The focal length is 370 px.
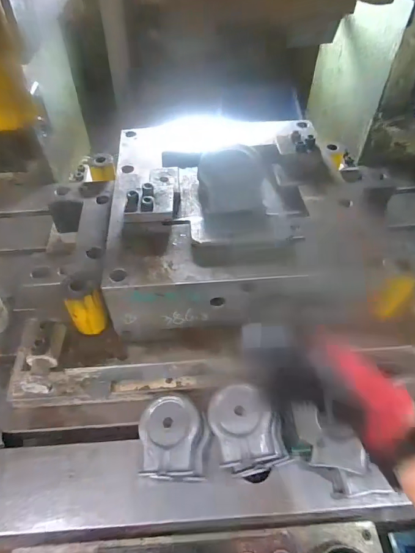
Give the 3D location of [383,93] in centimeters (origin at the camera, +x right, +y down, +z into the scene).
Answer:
(45.7, -47.8, 96.7)

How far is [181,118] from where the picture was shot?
4.985 feet

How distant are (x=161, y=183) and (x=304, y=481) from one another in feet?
1.687

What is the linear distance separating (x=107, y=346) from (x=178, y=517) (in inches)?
11.16

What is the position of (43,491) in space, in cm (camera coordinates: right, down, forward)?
(-25.4, 33.1, 56.9)

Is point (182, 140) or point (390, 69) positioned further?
point (390, 69)

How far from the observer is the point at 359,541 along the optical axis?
0.577m

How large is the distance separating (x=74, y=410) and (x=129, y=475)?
0.517 feet

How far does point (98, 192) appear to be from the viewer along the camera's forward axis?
0.701 meters

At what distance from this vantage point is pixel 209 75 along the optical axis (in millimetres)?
1404

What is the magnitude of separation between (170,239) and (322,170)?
28.8 centimetres

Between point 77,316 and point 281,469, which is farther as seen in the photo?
point 281,469

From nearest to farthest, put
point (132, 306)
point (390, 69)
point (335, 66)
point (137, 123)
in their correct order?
point (132, 306)
point (390, 69)
point (335, 66)
point (137, 123)

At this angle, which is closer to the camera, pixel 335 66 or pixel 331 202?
pixel 331 202

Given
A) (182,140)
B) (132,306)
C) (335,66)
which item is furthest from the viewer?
(335,66)

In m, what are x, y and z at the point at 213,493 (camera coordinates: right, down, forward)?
(0.008, 0.340, 0.594)

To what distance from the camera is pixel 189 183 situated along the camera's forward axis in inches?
24.69

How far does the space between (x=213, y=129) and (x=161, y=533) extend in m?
0.712

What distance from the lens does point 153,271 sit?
485mm

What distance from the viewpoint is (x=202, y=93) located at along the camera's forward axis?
145.6cm

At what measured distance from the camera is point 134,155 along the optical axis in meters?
0.652

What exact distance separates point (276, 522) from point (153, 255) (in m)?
0.446

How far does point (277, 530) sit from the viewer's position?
1.901ft
